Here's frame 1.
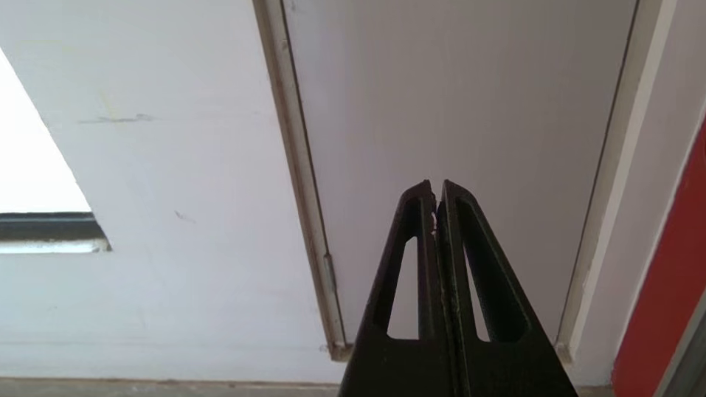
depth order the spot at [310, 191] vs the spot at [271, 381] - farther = The spot at [271, 381].
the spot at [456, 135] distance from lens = 80.5 cm.
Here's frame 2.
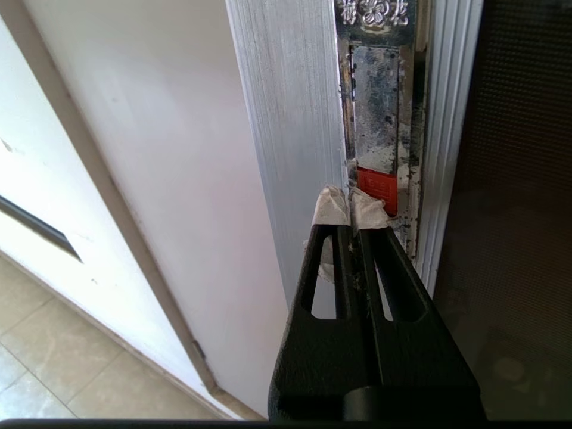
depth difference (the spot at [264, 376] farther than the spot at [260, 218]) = 47.2 cm.
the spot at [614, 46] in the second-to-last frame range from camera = 68.1 cm.
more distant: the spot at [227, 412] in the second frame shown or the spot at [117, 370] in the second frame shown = The spot at [117, 370] in the second frame shown.
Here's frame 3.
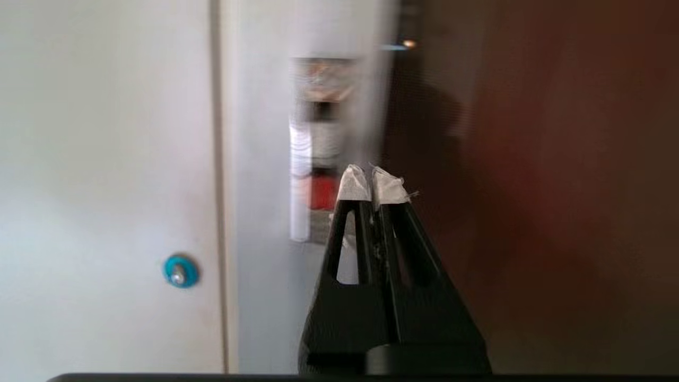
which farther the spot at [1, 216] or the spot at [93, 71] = The spot at [1, 216].
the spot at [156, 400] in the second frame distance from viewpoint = 157.2 cm.
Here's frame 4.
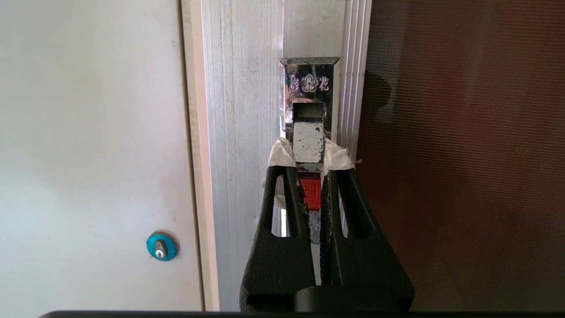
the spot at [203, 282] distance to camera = 44.8 cm.
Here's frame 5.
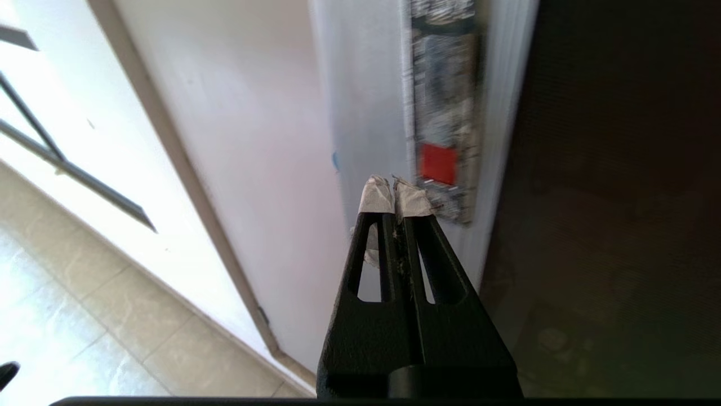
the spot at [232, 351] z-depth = 159.3 cm.
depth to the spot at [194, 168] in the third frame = 40.6 cm.
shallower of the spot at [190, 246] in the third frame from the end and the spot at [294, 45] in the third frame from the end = The spot at [294, 45] in the third frame from the end.
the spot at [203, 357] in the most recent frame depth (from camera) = 159.7 cm.
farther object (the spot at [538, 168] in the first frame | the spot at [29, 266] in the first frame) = The spot at [29, 266] in the first frame.
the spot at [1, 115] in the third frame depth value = 41.4 cm.
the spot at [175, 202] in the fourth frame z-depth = 39.8 cm.
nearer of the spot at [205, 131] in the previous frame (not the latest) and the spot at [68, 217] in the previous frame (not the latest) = The spot at [205, 131] in the previous frame (not the latest).
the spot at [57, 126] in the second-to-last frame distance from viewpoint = 38.1 cm.
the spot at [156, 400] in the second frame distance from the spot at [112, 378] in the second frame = 25.6 cm.
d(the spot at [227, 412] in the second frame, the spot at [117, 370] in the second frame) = 66.6 cm.
